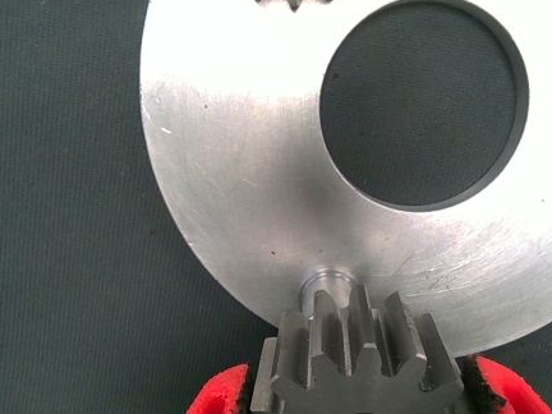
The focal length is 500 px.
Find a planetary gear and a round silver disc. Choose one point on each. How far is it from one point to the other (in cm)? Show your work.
Planetary gear: at (359, 399), depth ≈ 8.3 cm
Round silver disc: at (498, 258), depth ≈ 13.1 cm
Gap in the image plane ≈ 4.8 cm
Depth gap = 13.1 - 8.3 = 4.8 cm
Straight-line distance = √(gap in the image plane² + depth gap²) = √(4.8² + 4.8²) = 6.8 cm
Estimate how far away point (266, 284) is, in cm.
13.3
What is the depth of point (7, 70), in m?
0.122
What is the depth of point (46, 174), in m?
0.129
